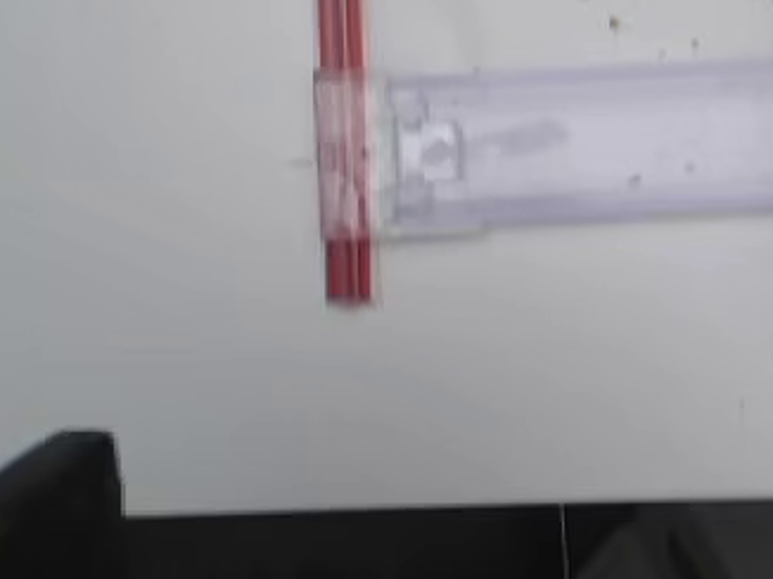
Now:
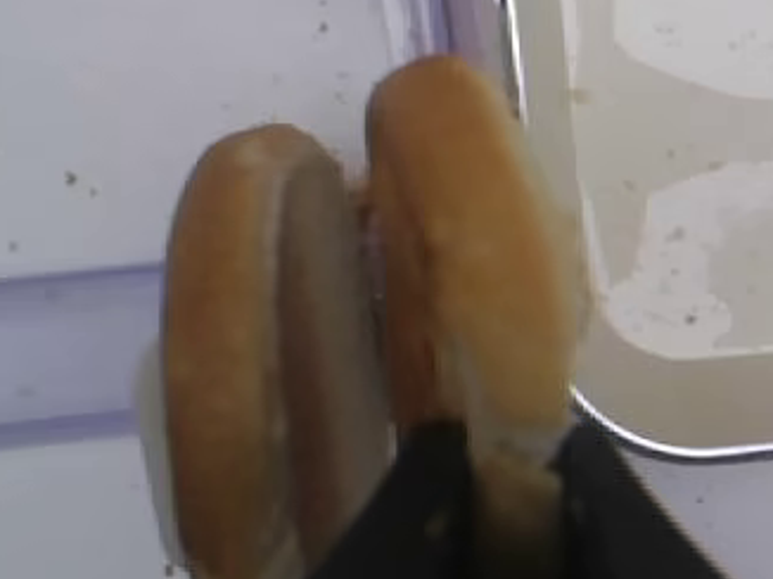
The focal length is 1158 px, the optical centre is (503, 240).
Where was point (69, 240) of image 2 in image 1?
[744, 34]
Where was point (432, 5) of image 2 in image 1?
out of view
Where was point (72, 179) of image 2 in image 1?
out of view
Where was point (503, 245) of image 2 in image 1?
out of view
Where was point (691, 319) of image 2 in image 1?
out of view
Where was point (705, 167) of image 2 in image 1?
out of view
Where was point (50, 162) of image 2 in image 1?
out of view
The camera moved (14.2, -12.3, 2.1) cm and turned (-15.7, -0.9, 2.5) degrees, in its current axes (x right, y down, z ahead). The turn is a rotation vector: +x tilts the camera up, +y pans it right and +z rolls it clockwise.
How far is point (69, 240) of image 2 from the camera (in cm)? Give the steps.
Same point in image 1: (744, 34)
Lens distortion: small
With the camera's turn undone = (744, 34) rotated by (15.7, 0.9, -2.5) degrees = (769, -333)
Disparity in x = 769 − 69 = 700 px
Pixels from centre = 769 − 503 = 266 px
Depth = (focal length × move right − pixels from centre × move ahead) / disparity = (1158 × 14.2 − 266 × 2.1) / 700 = (16443.6 − 558.6) / 700 = 15885 / 700 = 22.7 cm
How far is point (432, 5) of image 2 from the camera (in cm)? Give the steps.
Same point in image 1: out of view, so can't triangulate
Depth by eye ≈ 21.4 cm
